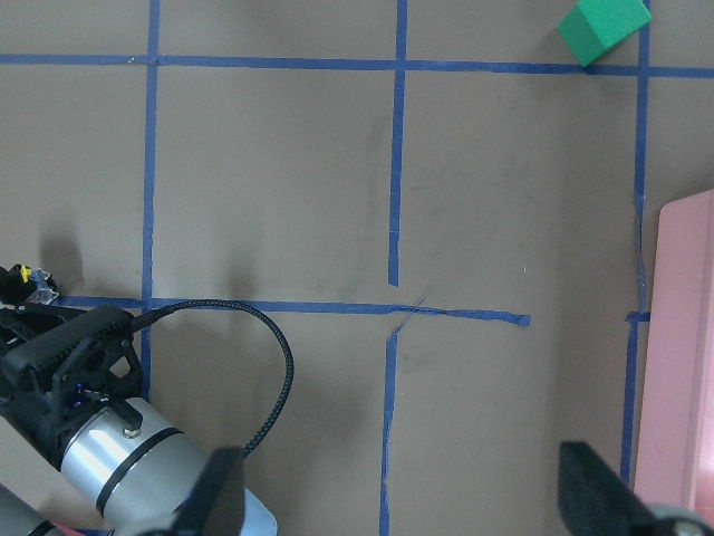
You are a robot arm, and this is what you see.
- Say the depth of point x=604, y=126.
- 19.7 in.
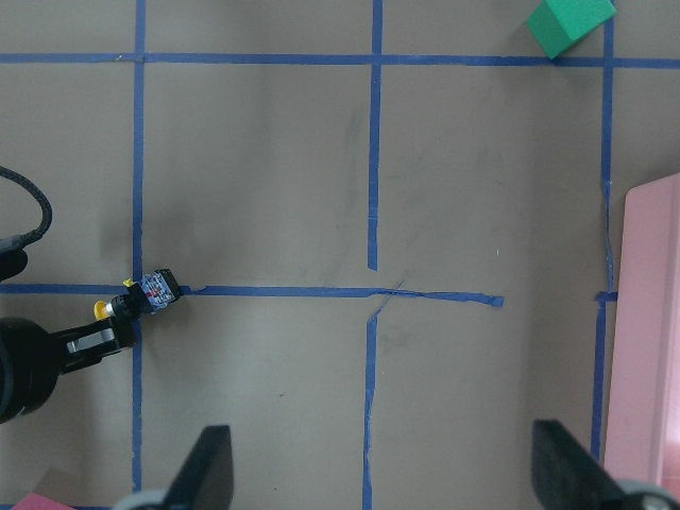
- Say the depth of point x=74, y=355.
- 16.3 in.
